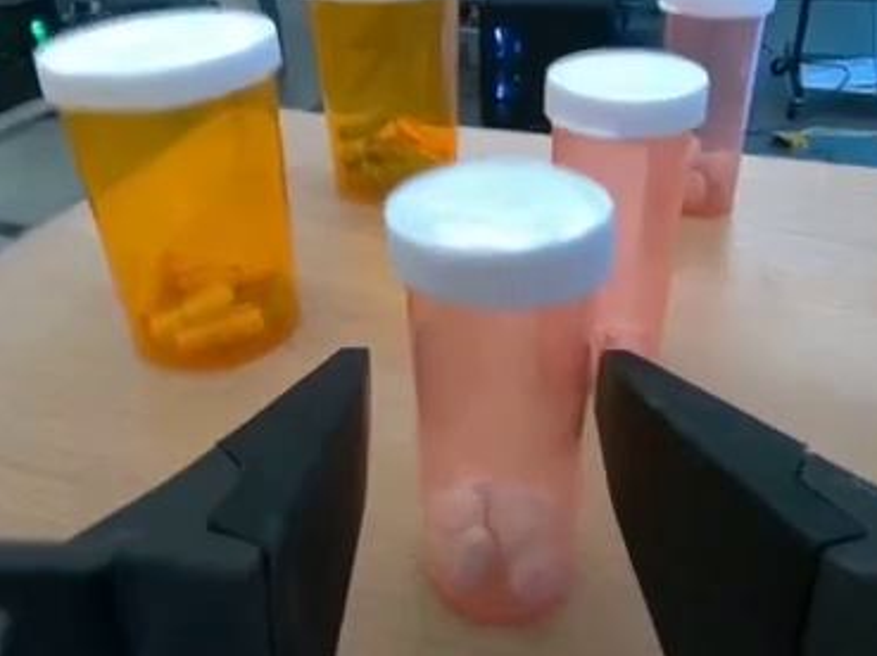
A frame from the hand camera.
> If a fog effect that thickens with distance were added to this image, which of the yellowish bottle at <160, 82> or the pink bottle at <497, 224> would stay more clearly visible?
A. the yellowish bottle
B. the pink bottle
B. the pink bottle
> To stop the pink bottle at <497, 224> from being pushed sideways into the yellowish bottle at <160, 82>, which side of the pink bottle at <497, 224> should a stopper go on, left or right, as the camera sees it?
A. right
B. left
B. left
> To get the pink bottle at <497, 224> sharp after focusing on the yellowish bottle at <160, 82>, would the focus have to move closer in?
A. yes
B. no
A. yes
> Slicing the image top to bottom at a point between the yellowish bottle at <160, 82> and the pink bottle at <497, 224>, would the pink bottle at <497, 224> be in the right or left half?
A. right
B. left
A. right
